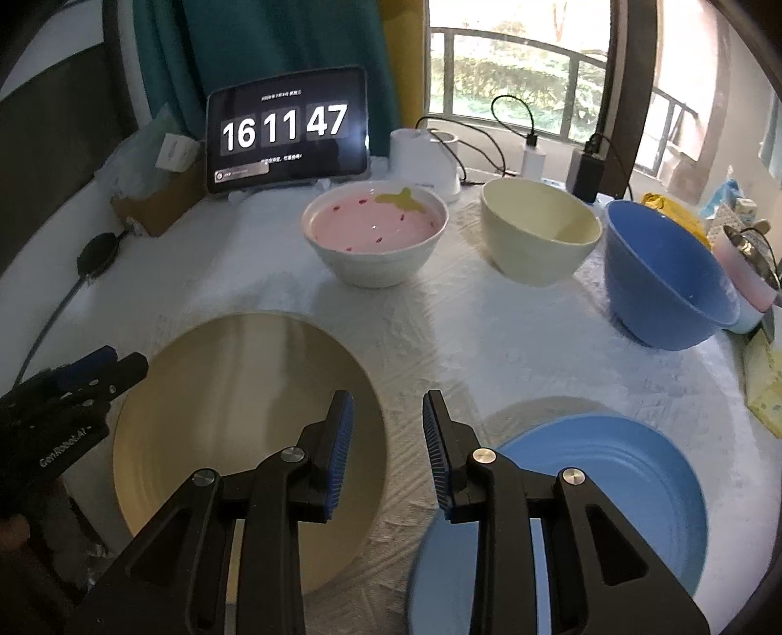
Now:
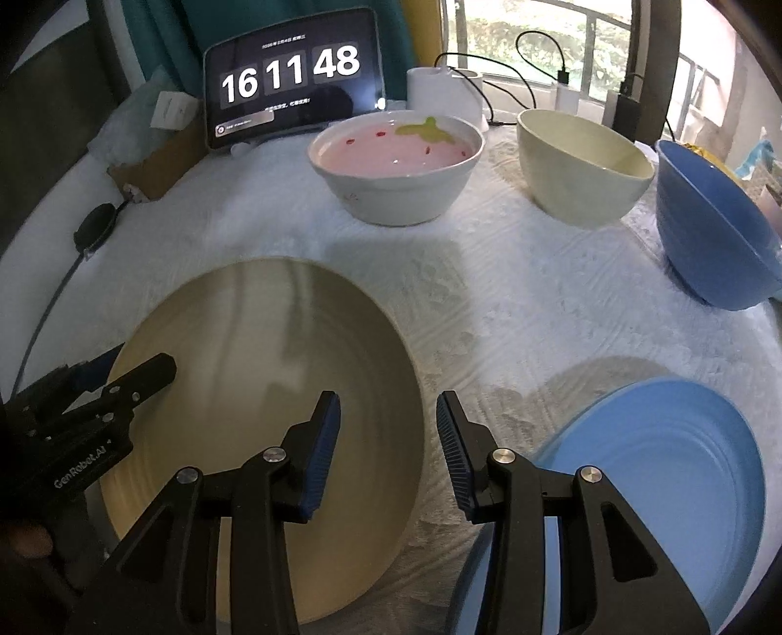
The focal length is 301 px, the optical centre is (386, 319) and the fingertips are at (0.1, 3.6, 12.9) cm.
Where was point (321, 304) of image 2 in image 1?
[307, 353]
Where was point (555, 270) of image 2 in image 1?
[503, 326]
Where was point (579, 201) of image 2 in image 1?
[530, 264]
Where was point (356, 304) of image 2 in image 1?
[336, 355]
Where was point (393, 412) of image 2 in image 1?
[364, 439]
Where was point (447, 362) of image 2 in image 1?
[408, 401]
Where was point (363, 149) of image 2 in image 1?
[347, 216]
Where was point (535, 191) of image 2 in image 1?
[493, 255]
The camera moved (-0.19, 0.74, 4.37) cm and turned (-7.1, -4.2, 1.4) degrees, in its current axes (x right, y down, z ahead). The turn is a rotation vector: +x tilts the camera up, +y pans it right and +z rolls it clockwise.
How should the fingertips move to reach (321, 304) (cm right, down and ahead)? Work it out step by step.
In image 1: (307, 353)
Lens distortion: too large to triangulate
Estimated depth: about 15.8 cm
Right of the camera = (x - centre x) * depth / focal length = (321 - 386) * 15.8 / 301 = -3.4 cm
Down from the camera = (y - centre y) * depth / focal length = (304 - 319) * 15.8 / 301 = -0.8 cm
Offset = (right, down, depth) - fingertips = (-3.4, -0.8, 15.8) - (0.1, 3.6, 12.9) = (-3.5, -4.4, 2.9) cm
Is that point where the fingertips would close? no
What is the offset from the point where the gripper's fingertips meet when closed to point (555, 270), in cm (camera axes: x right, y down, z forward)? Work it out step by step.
In image 1: (503, 326)
Lens distortion: too large to triangulate
Estimated depth: about 17.4 cm
Right of the camera: about 11.1 cm
Down from the camera: about -3.2 cm
Offset = (right, down, depth) - fingertips = (11.1, -3.2, 17.4) - (0.1, 3.6, 12.9) = (11.0, -6.8, 4.5) cm
Is that point where the fingertips would close? no
